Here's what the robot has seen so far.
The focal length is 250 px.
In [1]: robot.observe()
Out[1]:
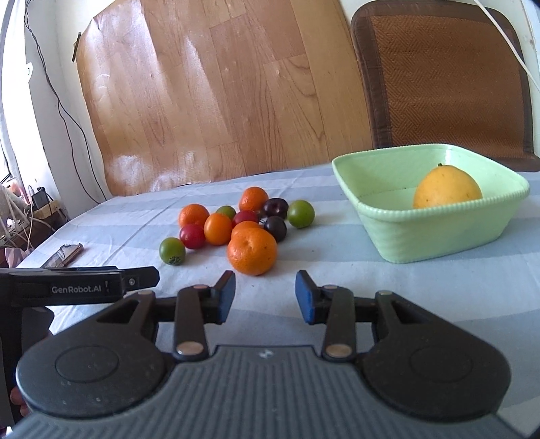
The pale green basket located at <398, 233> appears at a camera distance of 15 cm.
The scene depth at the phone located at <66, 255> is 33 cm.
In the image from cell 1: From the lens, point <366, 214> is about 15 cm away.
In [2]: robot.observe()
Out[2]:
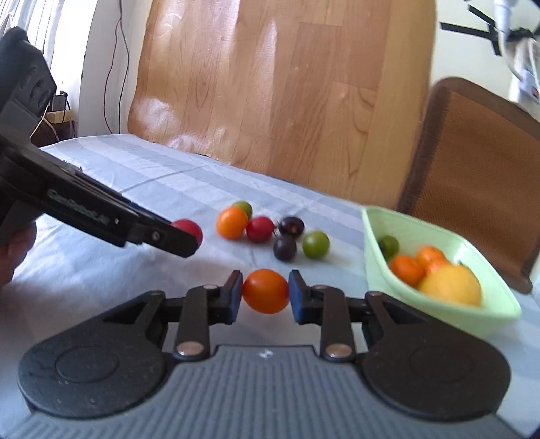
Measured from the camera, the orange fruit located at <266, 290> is 13 cm away.
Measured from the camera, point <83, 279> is 16 cm away.
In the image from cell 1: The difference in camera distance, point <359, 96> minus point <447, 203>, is 25 cm.
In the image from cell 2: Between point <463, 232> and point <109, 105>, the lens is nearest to point <463, 232>.
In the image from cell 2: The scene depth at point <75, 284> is 15 cm.
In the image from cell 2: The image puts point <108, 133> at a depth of 72 cm.
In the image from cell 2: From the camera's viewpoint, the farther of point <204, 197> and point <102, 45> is point <102, 45>.
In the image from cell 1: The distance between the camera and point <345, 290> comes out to 9 cm.
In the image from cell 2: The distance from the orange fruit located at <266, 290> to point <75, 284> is 15 cm.
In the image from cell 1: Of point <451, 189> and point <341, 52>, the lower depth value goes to point <451, 189>.
